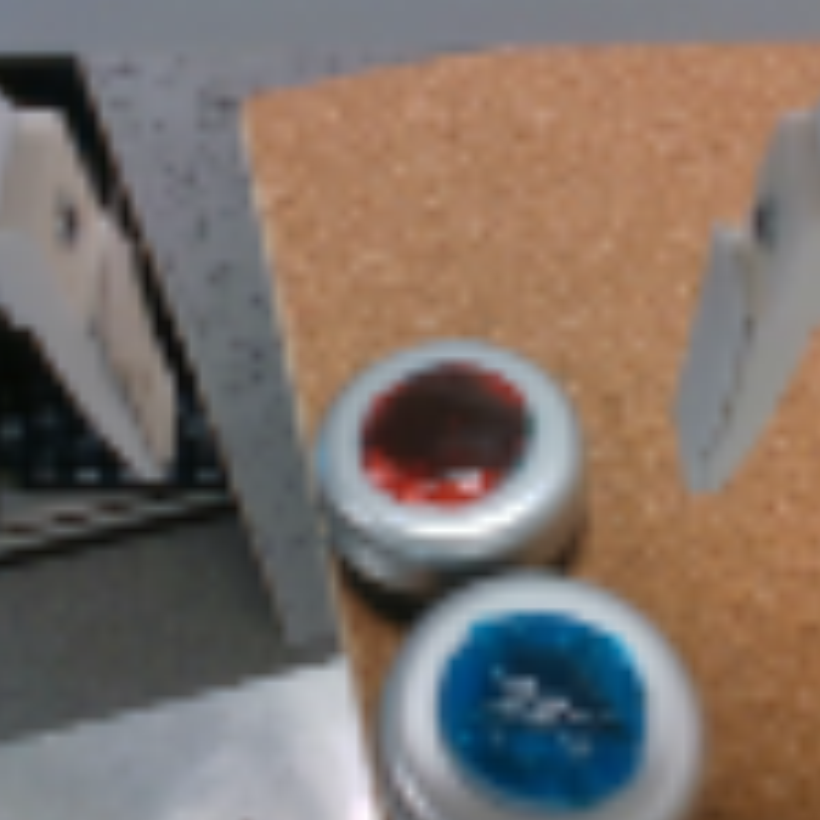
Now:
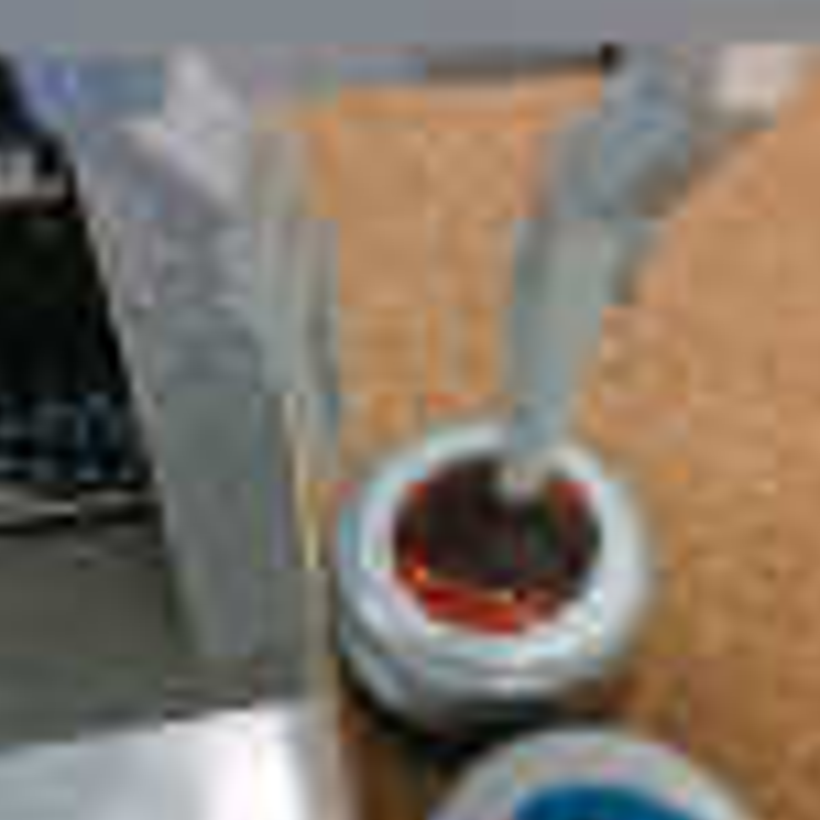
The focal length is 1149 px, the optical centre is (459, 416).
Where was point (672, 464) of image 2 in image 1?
[617, 370]
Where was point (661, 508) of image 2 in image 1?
[607, 406]
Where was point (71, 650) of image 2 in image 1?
[171, 643]
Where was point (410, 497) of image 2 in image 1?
[373, 410]
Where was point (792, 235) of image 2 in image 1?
[727, 161]
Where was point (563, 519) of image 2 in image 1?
[500, 414]
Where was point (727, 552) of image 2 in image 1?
[663, 438]
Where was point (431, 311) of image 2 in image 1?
[405, 261]
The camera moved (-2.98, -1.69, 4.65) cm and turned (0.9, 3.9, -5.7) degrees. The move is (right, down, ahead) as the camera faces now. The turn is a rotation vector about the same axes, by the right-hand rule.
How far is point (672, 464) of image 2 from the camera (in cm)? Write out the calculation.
In image 1: (617, 370)
Lens distortion: small
With the camera's turn undone = (617, 370) rotated by (-0.9, -3.9, 5.7) degrees = (541, 400)
Disparity in x = 541 - 672 = -131 px
Pixels from centre = 541 - 459 = 82 px
Depth = (focal length * move right - pixels from centre * move ahead) / disparity = (1149 * (-2.98) - 82 * 4.65) / (-131) = (-3424.02 - 381.3) / (-131) = -3805.32 / (-131) = 29.0 cm
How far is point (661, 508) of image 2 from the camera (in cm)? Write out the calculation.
In image 1: (607, 406)
Lens distortion: small
With the camera's turn undone = (607, 406) rotated by (-0.9, -3.9, 5.7) degrees = (528, 435)
Disparity in x = 528 - 661 = -133 px
Pixels from centre = 528 - 459 = 69 px
Depth = (focal length * move right - pixels from centre * move ahead) / disparity = (1149 * (-2.98) - 69 * 4.65) / (-133) = (-3424.02 - 320.85) / (-133) = -3744.87 / (-133) = 28.2 cm
